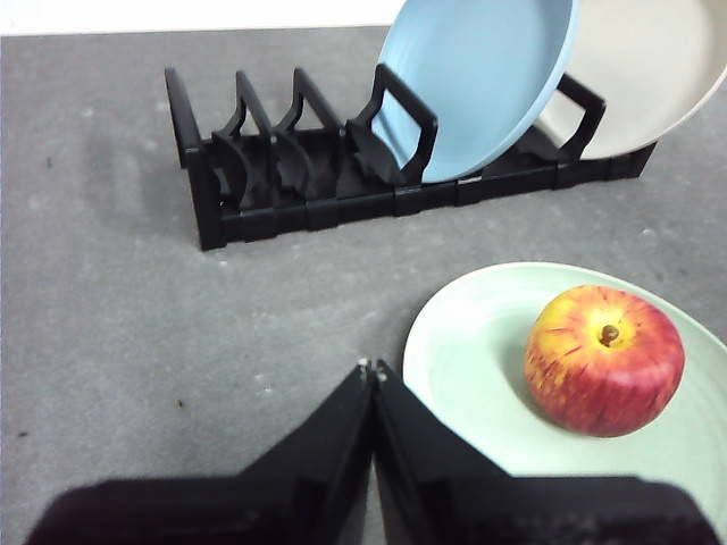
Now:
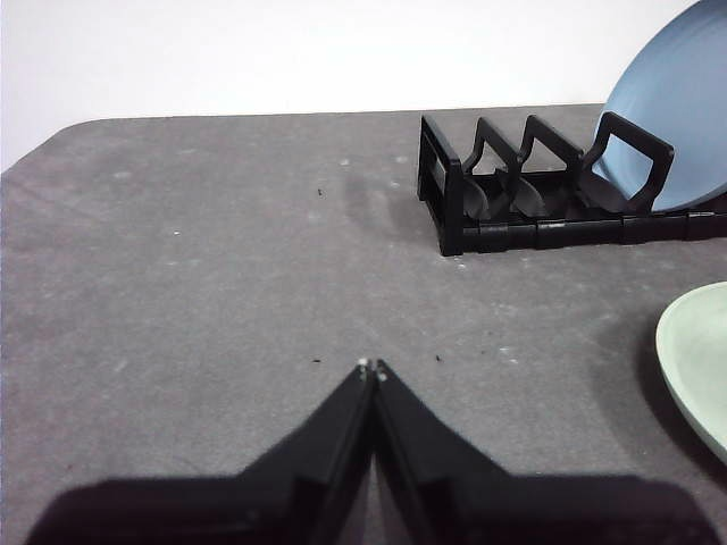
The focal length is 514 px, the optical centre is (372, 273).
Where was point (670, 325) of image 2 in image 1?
[423, 328]
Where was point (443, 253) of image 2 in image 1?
[202, 247]
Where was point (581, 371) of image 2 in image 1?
hidden
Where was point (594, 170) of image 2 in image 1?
[373, 128]
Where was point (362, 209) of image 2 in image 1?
[105, 187]
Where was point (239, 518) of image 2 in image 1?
on the gripper
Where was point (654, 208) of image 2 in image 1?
[424, 180]
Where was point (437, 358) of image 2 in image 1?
[180, 403]
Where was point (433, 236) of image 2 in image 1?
[192, 223]
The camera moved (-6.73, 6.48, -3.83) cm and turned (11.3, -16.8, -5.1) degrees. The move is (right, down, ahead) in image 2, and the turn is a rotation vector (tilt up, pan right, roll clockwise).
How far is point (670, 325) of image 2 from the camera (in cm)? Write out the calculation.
In image 1: (423, 328)
Lens distortion: small
With the camera's turn undone = (423, 328) rotated by (-11.3, 16.8, 5.1) degrees = (580, 456)
Disparity in y = 456 − 325 = 131 px
Pixels from centre = 456 − 273 = 183 px
Depth = (focal length × move down − pixels from centre × move ahead) ÷ disparity = (514 × 6.48 − 183 × (-3.83)) ÷ 131 = (3330.72 − (-700.89)) ÷ 131 = 4031.61 ÷ 131 = 30.8 cm
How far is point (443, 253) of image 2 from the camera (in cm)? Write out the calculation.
In image 1: (202, 247)
Lens distortion: small
With the camera's turn undone = (202, 247) rotated by (-11.3, 16.8, 5.1) degrees = (357, 340)
Disparity in y = 340 − 253 = 87 px
Pixels from centre = 340 − 273 = 67 px
Depth = (focal length × move down − pixels from centre × move ahead) ÷ disparity = (514 × 6.48 − 67 × (-3.83)) ÷ 87 = (3330.72 − (-256.61)) ÷ 87 = 3587.33 ÷ 87 = 41.2 cm
